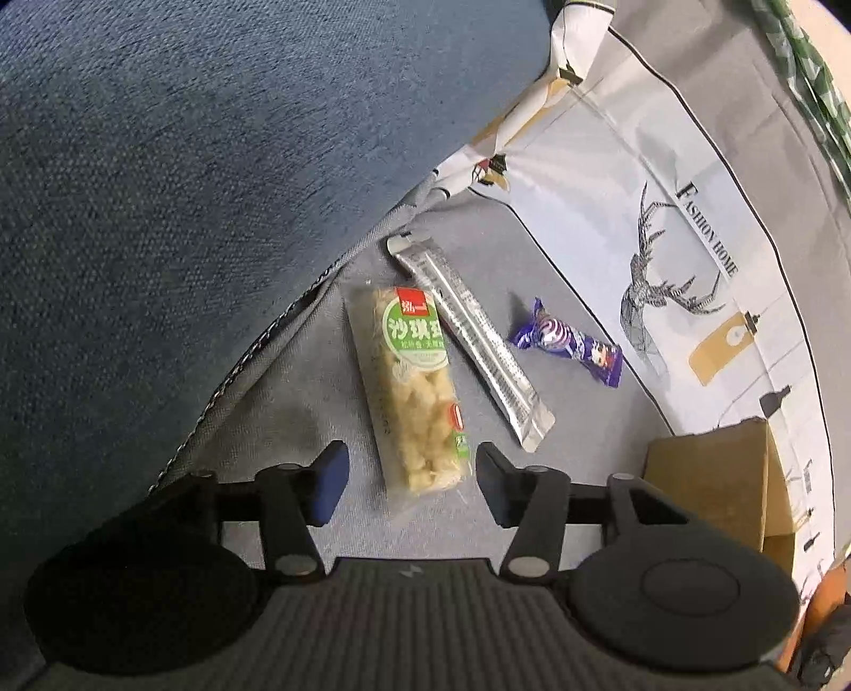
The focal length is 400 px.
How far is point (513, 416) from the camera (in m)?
0.248
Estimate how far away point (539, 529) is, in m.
0.071
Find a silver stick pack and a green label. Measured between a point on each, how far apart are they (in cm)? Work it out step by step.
Silver stick pack: pixel (468, 335), depth: about 24.4 cm
Green label: pixel (413, 383), depth: about 16.1 cm
Difference in the image plane: about 4.1 cm
Depth difference = 24.4 - 16.1 = 8.3 cm
Distance = sqrt(difference in the image plane^2 + depth difference^2) = sqrt(4.1^2 + 8.3^2) = 9.3 cm
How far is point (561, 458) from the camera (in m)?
0.270
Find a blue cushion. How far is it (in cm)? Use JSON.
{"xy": [213, 186], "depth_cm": 5.4}
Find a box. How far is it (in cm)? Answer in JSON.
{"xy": [713, 479], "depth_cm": 25.5}
